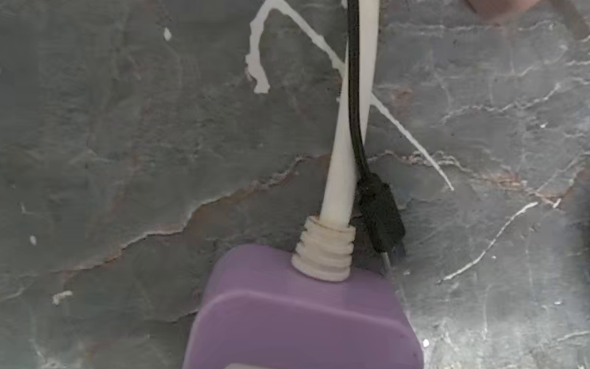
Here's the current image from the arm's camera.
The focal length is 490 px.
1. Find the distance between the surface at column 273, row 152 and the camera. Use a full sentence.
From the viewpoint of this photo, the surface at column 273, row 152 is 5.0 inches away.
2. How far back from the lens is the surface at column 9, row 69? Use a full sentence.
The distance between the lens and the surface at column 9, row 69 is 4.9 inches.
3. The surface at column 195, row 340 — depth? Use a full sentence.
The estimated depth of the surface at column 195, row 340 from the camera is 4.0 inches.
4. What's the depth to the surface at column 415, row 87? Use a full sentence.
Looking through the camera, the surface at column 415, row 87 is about 4.9 inches away.
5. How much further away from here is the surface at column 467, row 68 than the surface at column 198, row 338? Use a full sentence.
From the camera, the surface at column 467, row 68 is more distant than the surface at column 198, row 338 by 0.9 inches.
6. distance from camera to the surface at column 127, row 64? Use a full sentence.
The scene depth at the surface at column 127, row 64 is 4.8 inches.
